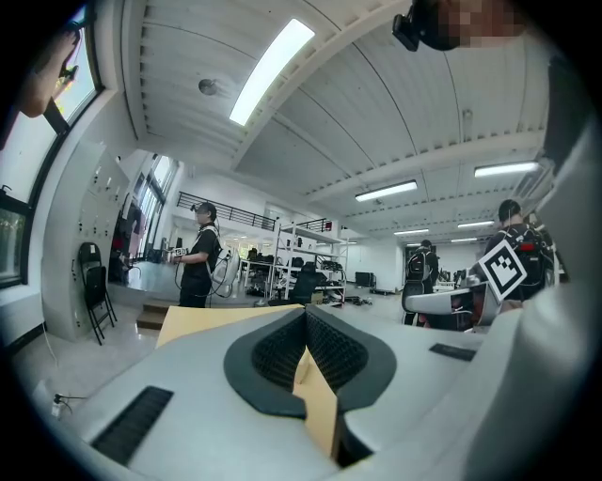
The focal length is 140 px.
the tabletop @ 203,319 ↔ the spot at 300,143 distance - 7.5 ft.
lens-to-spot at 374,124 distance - 4.4 ft.
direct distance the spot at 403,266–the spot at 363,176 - 18.3 ft.
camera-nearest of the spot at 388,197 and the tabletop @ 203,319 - The tabletop @ 203,319.
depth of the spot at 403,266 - 19.0 ft.
